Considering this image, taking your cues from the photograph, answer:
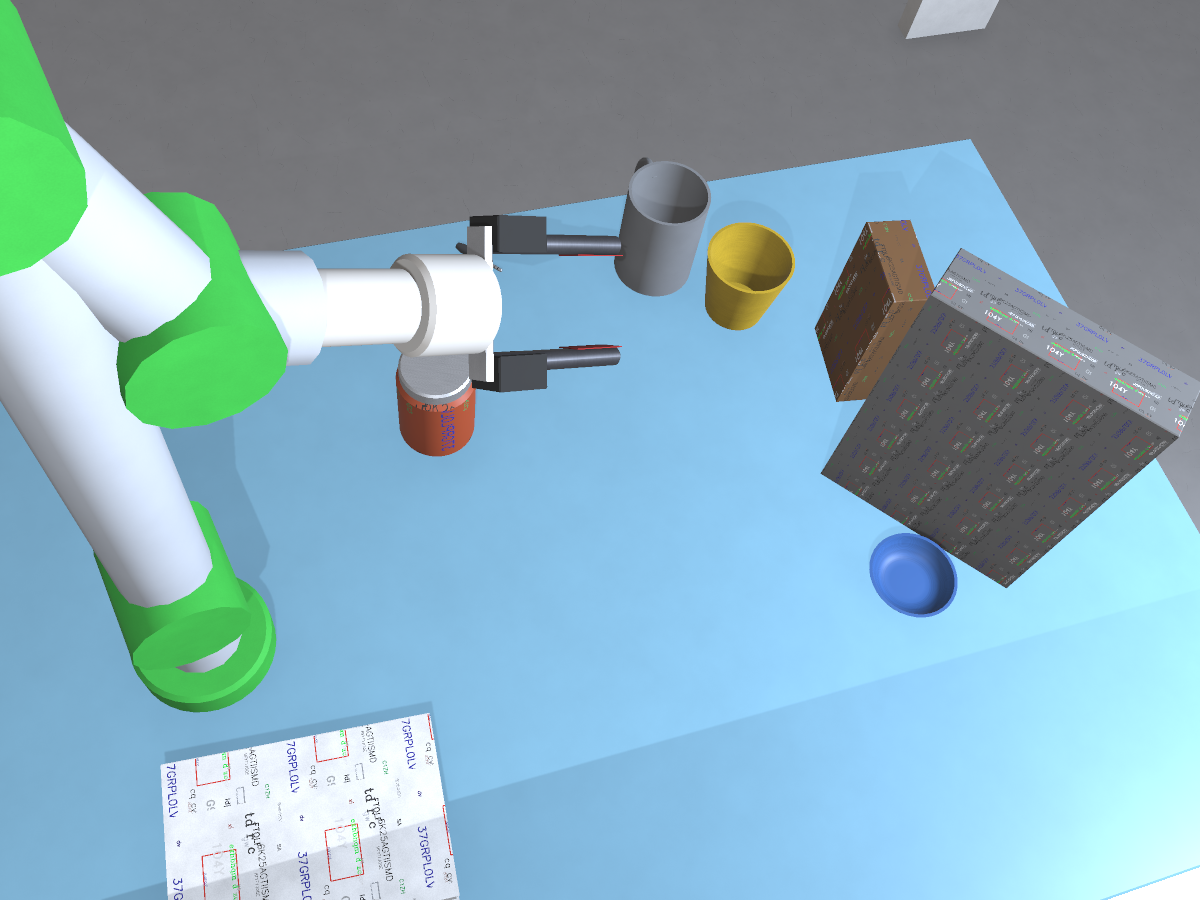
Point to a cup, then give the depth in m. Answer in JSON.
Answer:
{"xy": [747, 269], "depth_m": 1.202}

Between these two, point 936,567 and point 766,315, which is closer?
point 936,567

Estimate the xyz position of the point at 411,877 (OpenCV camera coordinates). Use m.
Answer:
(-0.145, 0.328, 0.880)

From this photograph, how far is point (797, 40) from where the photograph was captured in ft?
7.595

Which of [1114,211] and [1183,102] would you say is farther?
[1183,102]

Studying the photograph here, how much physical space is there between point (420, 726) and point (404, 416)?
0.908 ft

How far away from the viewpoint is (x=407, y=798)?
2.976 feet

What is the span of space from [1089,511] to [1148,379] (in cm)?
13.7

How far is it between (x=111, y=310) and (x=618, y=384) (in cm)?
65.6

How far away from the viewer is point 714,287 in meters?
1.143

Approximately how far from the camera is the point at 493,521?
1.059 meters

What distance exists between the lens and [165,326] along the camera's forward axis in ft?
1.854

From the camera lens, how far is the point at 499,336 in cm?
115.7

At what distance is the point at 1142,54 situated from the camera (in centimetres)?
241.5

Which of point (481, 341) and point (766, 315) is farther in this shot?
point (766, 315)

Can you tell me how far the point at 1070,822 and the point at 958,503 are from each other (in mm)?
288

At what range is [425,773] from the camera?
91.8 centimetres

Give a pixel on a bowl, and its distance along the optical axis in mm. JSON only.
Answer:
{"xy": [913, 575], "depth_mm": 1077}

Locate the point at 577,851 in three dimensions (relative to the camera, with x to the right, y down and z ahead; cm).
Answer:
(-1.8, 32.5, 92.8)
